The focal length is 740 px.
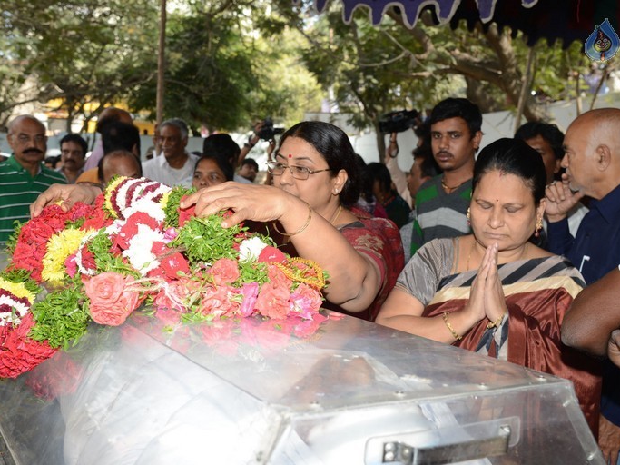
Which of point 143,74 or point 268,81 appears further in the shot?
point 268,81

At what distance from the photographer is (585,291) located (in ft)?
6.49

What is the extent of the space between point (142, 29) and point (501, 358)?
16.6m

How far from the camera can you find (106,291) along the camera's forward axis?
1915mm

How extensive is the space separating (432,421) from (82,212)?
6.38ft

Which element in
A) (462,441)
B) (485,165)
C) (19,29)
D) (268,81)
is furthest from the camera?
(268,81)

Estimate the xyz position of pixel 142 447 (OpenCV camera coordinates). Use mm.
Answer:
(-372, 475, 1622)

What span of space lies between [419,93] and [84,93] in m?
9.52

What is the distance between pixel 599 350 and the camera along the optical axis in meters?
2.02

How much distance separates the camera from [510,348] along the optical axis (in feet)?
7.49

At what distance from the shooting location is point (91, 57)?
1711cm

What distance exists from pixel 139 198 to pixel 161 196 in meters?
0.11

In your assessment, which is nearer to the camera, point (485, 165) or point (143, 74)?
point (485, 165)

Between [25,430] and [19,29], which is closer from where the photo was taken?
[25,430]

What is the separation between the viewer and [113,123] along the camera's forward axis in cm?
564

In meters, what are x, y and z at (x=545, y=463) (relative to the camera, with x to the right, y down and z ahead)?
(0.48, 0.47, 1.50)

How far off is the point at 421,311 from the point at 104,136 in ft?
12.4

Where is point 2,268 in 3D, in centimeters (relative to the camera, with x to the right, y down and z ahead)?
(-141, 16, 335)

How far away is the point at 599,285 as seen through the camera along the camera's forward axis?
1949mm

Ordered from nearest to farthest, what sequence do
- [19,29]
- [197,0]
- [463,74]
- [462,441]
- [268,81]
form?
[462,441] → [463,74] → [197,0] → [19,29] → [268,81]

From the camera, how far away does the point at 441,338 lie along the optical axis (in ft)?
7.79

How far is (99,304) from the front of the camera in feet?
6.26

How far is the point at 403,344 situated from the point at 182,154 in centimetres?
483
